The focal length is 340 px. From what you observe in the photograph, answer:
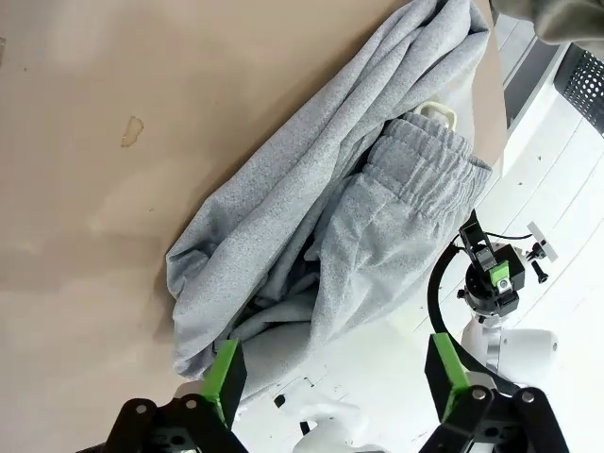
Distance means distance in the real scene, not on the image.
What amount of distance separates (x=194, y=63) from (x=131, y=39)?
2.4 cm

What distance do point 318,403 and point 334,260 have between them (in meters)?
0.782

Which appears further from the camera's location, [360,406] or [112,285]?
[360,406]

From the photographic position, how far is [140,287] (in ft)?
0.504

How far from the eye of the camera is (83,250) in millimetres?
113

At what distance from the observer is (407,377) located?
1.734m

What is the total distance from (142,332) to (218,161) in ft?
0.380

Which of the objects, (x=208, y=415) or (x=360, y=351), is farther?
(x=360, y=351)

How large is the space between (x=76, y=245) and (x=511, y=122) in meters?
0.835

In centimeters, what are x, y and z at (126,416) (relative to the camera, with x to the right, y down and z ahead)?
(-5.3, 5.7, 8.5)

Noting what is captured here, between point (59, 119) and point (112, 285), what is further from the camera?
point (112, 285)

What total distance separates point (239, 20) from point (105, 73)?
1.78 inches

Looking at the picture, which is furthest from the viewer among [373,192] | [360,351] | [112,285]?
[360,351]

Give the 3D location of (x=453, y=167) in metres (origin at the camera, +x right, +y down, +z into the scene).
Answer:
(0.075, -0.031, 0.154)

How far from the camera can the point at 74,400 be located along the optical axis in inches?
6.82

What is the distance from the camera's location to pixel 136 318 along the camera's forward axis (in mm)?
168

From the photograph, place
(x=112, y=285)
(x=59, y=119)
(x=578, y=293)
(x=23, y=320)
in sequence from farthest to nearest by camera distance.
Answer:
(x=578, y=293)
(x=112, y=285)
(x=23, y=320)
(x=59, y=119)

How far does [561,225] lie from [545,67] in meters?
0.967

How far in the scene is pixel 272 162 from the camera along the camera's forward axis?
0.141 meters

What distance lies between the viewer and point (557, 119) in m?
1.241

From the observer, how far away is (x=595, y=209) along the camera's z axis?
3.845 feet

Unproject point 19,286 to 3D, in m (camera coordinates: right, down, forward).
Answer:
(-0.107, 0.021, 0.097)

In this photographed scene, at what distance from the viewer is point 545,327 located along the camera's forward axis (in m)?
1.349
